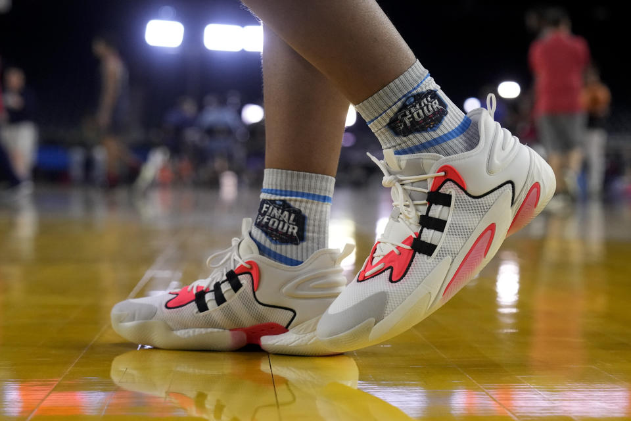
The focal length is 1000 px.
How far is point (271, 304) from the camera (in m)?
1.121
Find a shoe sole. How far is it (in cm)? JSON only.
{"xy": [465, 269], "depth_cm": 104.4}
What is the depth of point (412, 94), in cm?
104.6
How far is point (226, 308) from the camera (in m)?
1.126
